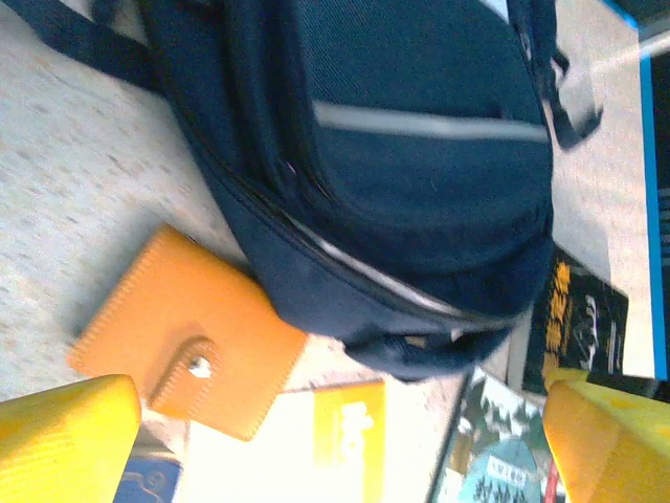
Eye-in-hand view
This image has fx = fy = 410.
(1) Tell me how far into the scene the orange snap case near <183, 330> sits, measured from the camera. Answer in inches.
Solution: 7.9 inches
(2) What's the range from the camera to pixel <60, 176> in inches?
Solution: 7.5 inches
(3) Tell me if pixel <99, 245> is nearer to the camera than 10 inches.
Solution: yes
